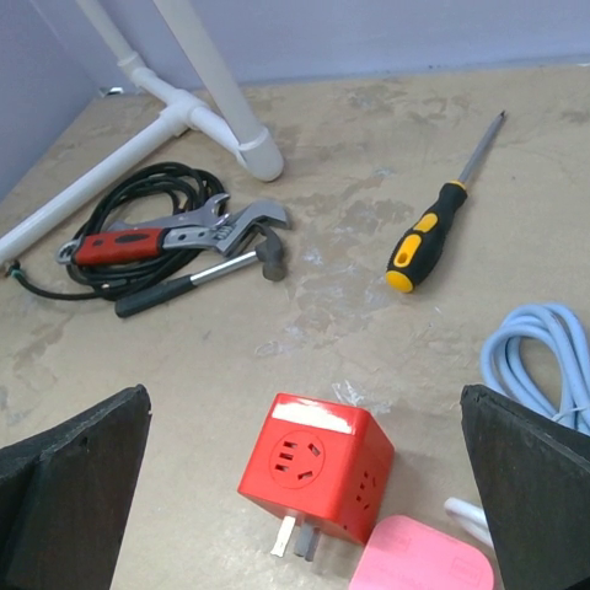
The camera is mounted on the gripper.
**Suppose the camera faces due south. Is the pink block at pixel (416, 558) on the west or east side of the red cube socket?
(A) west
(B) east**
A

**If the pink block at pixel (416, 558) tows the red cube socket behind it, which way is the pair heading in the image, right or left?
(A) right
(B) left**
A

